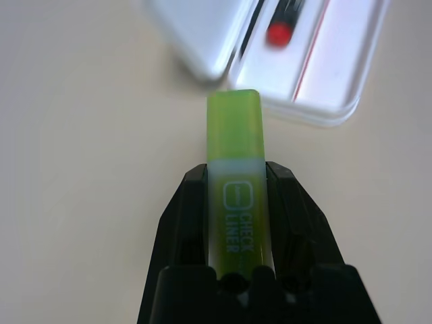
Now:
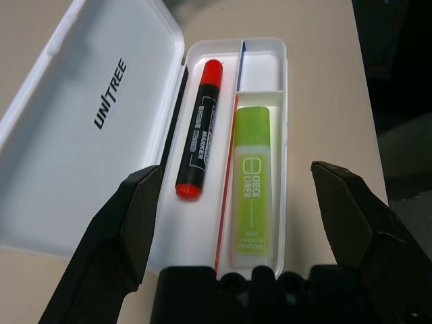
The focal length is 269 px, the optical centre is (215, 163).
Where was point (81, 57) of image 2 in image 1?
out of view
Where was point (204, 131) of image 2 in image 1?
out of view
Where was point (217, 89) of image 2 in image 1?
out of view
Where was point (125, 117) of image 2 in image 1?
out of view
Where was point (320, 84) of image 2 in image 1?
out of view
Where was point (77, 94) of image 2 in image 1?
out of view
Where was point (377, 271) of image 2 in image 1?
on the gripper
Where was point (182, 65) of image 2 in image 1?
out of view
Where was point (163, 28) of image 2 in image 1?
out of view
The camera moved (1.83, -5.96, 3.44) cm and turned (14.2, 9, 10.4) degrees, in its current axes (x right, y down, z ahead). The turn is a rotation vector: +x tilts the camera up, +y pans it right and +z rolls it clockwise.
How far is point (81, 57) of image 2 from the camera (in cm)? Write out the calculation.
Match in image 1: out of view, so can't triangulate
Depth by eye ≈ 14.8 cm
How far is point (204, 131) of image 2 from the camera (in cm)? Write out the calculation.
Match in image 1: out of view, so can't triangulate
Depth by eye ≈ 18.9 cm
